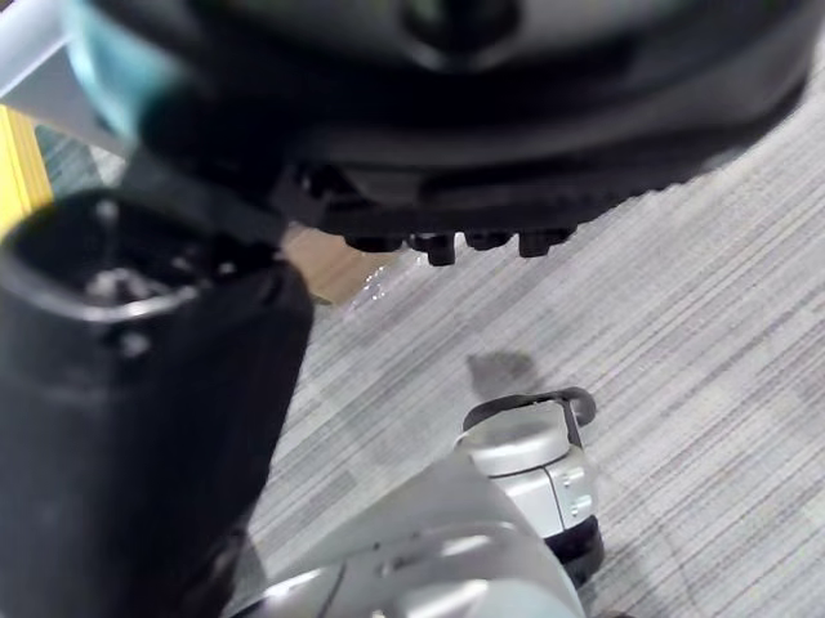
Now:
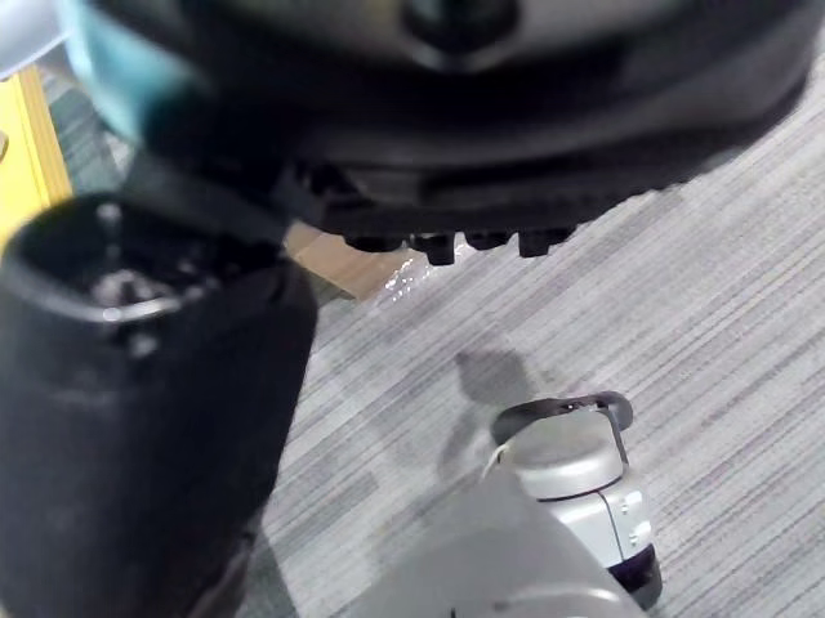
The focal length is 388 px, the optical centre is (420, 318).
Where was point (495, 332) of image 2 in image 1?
[465, 333]
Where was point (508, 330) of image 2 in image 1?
[478, 330]
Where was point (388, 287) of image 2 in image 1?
[363, 292]
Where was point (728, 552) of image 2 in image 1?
[689, 538]
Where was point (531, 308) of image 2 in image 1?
[499, 308]
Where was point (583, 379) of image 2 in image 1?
[548, 375]
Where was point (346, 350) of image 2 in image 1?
[323, 354]
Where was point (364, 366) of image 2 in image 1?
[341, 368]
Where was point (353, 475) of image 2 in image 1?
[331, 474]
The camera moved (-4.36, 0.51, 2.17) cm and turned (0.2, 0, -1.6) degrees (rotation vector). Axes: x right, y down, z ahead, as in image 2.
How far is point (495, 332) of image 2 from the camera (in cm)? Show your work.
Same point in image 1: (465, 333)
Lens distortion: small
With the camera's turn undone = (465, 333) rotated by (-0.2, 0, 1.6) degrees = (465, 336)
Shift in x = 465 - 495 = -30 px
Pixels from centre = 465 - 420 = 45 px
Depth = (focal length × move right - pixels from centre × move ahead) / shift = (388 × (-4.36) - 45 × 2.17) / (-30) = (-1691.68 - 97.65) / (-30) = -1789.33 / (-30) = 59.6 cm
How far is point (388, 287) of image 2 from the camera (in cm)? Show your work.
Same point in image 1: (363, 292)
Lens distortion: small
With the camera's turn undone = (363, 292) rotated by (-0.2, 0, 1.6) degrees = (364, 292)
Shift in x = 364 - 388 = -24 px
Pixels from centre = 364 - 420 = -56 px
Depth = (focal length × move right - pixels from centre × move ahead) / shift = (388 × (-4.36) - (-56) × 2.17) / (-24) = (-1691.68 - (-121.52)) / (-24) = -1570.16 / (-24) = 65.4 cm
